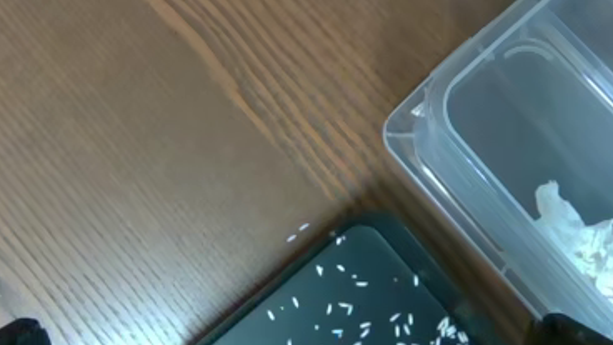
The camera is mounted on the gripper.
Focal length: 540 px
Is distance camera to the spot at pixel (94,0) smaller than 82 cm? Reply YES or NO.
YES
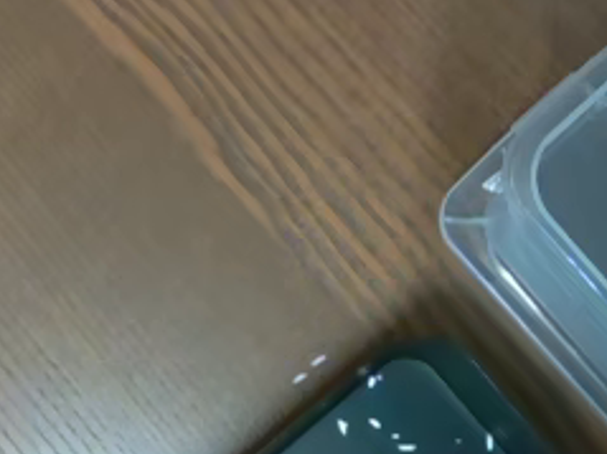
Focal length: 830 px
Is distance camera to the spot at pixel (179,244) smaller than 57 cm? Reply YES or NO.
YES
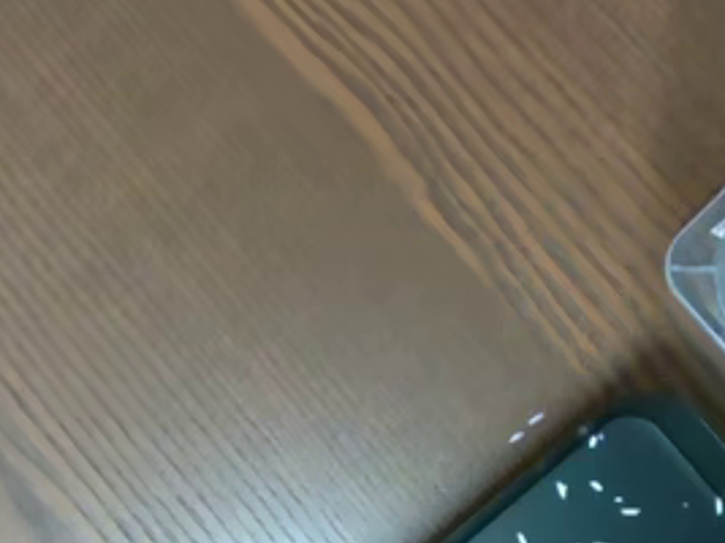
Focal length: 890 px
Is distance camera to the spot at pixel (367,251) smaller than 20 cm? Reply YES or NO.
NO
